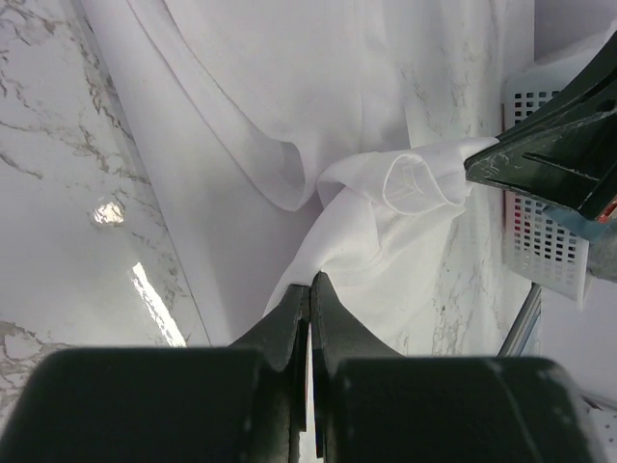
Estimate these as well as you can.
**From the surface at (212, 89), how far is the surface at (592, 133) (centimetres)?**
21.9

**Checking: how far is the surface at (90, 133) from my camera right now (centimetres)?**
14.4

**How much distance separates the camera from the surface at (212, 89) (centimetres)?**
18.0

**Is the surface at (65, 113) further away from the camera than the surface at (592, 133)?**
No.

**Which is further into the scene, the surface at (89, 142) or the surface at (463, 431)?**
surface at (89, 142)

**The surface at (285, 76) — depth (centimetres)?**
21.1

**Measure how far the surface at (463, 431) and the surface at (89, 142) are from each other. Give it in centimetres.**
15.9

